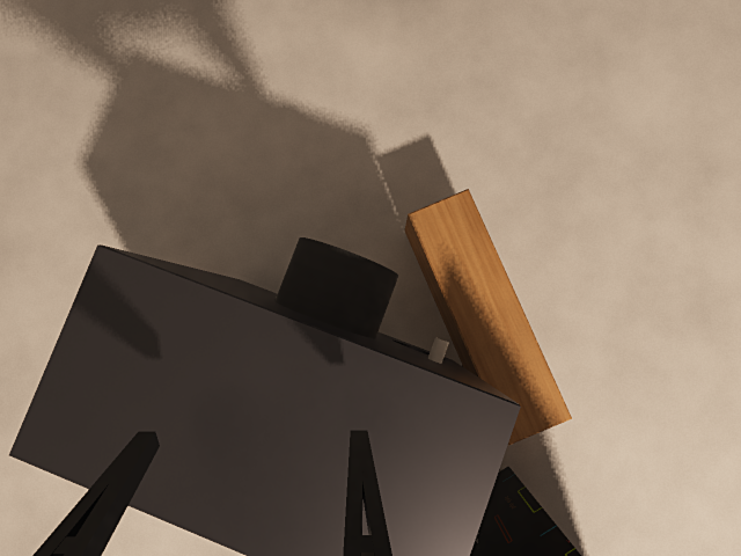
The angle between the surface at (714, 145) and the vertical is 90°.
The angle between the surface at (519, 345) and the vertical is 90°.
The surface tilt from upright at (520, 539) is 0°.
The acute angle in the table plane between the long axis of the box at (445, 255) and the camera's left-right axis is 67°.
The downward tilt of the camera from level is 85°.
